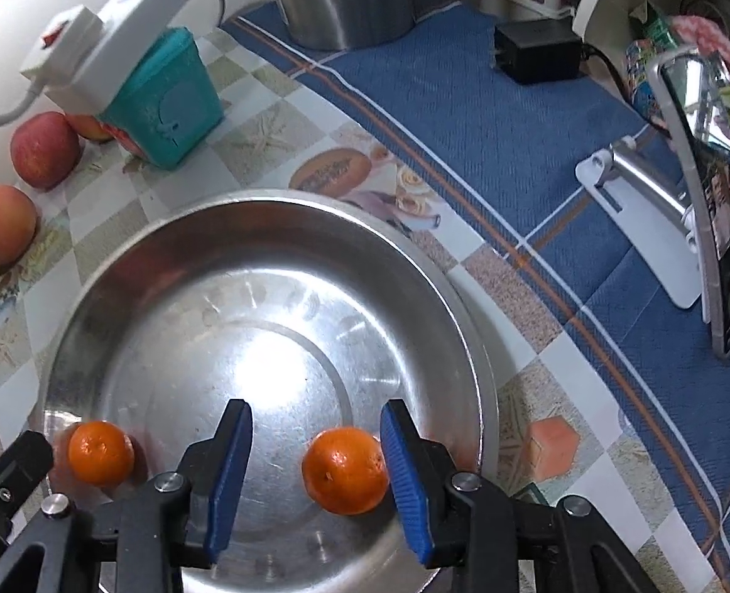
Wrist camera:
### camera to the surface at column 196, row 90 distance pls
Report lengths in m.
approximately 0.225 m

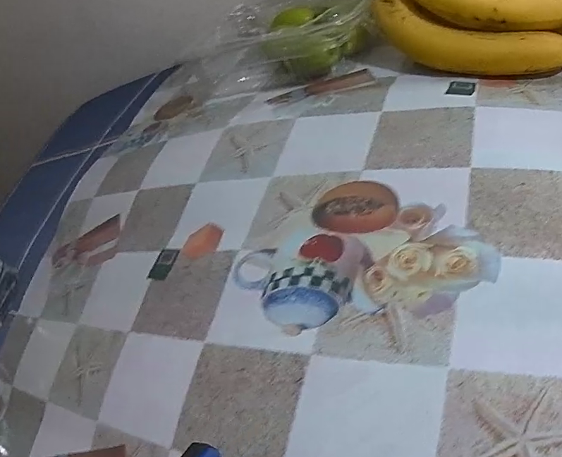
### camera to the surface at column 558, row 348 distance pls
Report lengths in m.
approximately 0.153 m

